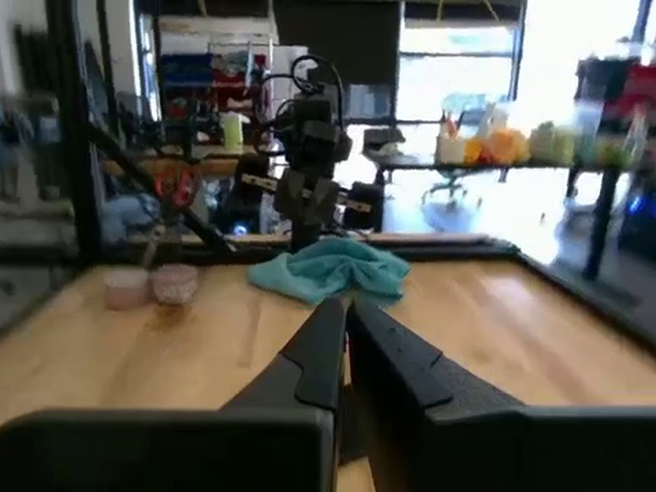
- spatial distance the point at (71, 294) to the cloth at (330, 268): 14.4 inches
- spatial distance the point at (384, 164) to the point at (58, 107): 72.2 inches
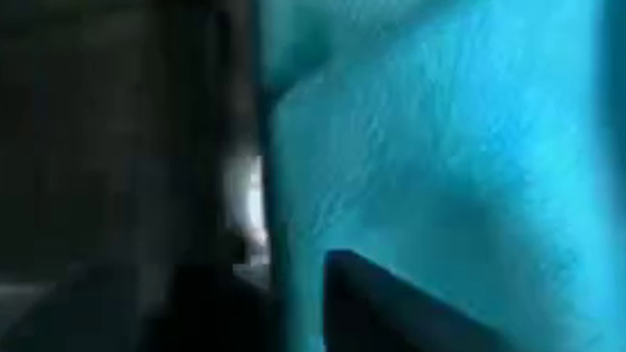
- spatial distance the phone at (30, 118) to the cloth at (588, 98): 3.6 inches
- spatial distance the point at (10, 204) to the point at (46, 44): 1.1 inches
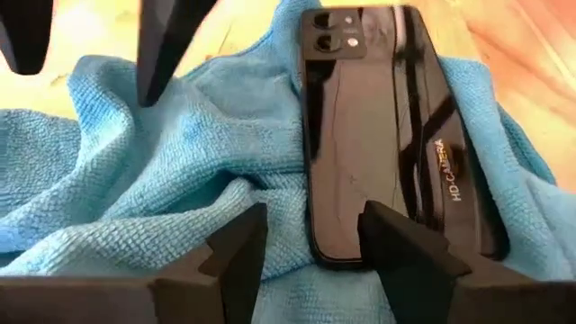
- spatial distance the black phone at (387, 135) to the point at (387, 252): 2.3 inches
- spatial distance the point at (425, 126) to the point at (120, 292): 5.1 inches
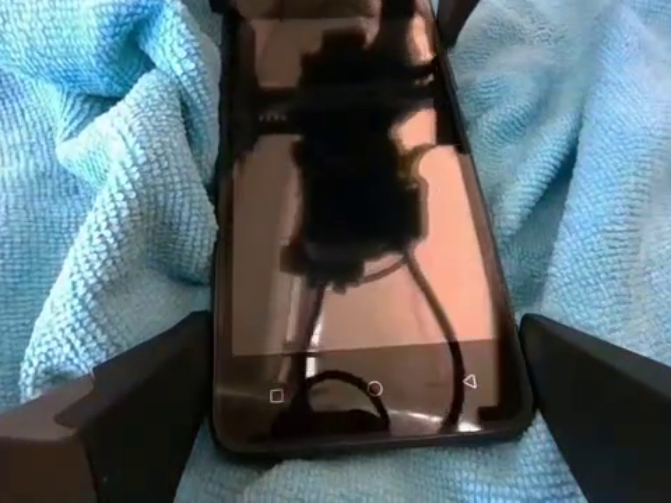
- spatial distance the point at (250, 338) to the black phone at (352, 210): 1.6 inches
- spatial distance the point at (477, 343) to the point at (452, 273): 0.7 inches
